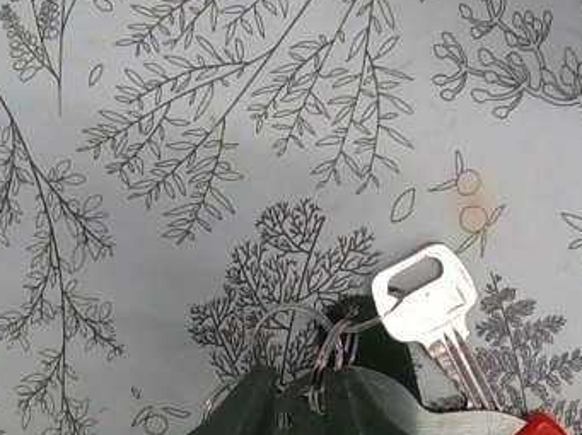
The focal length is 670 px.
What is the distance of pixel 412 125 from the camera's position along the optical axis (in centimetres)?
16.7

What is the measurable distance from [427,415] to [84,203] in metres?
0.103

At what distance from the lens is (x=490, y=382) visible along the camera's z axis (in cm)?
16.3

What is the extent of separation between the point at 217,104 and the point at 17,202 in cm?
5.8

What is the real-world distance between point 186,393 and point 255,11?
0.098 metres

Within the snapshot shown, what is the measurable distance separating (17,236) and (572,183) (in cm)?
14.2

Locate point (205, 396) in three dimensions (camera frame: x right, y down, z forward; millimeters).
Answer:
(-22, 47, 170)

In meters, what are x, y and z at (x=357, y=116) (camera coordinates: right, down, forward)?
(0.017, -0.025, 0.168)

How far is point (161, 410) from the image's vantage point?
0.170 m

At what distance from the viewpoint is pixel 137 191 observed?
6.80 inches

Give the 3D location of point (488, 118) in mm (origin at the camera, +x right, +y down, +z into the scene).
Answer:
(49, -24, 166)

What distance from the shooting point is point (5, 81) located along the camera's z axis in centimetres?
17.6

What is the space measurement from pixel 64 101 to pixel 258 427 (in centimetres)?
10.1

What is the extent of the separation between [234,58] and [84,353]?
0.085 metres

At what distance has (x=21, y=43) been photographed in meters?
0.176

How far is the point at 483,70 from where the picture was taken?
16.6cm

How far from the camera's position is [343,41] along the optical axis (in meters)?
0.169

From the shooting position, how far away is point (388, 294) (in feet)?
0.541
